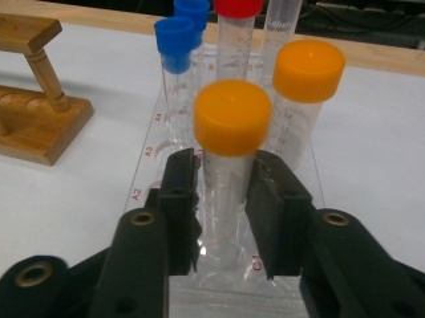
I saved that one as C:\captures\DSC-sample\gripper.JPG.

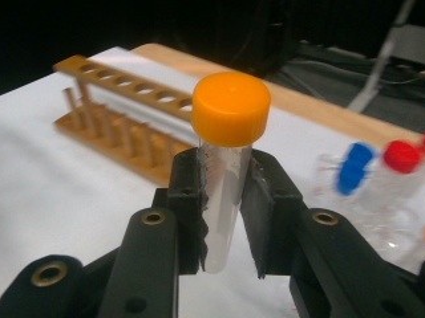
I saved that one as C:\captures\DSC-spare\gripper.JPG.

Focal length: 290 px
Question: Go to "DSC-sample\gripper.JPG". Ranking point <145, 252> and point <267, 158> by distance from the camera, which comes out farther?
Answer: Point <267, 158> is further.

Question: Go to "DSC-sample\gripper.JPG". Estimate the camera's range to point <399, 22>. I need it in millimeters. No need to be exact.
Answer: Its depth is about 1715 mm.

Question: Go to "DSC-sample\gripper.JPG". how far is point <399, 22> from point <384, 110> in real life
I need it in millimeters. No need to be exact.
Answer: Just about 1869 mm.

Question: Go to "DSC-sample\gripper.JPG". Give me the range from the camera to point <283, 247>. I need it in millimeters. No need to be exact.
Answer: Point <283, 247> sits about 79 mm away.

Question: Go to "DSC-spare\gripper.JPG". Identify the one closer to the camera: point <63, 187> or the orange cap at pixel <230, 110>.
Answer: Should be the orange cap at pixel <230, 110>.

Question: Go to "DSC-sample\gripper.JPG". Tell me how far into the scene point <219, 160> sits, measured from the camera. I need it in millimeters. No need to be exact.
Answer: The camera is 73 mm from point <219, 160>.

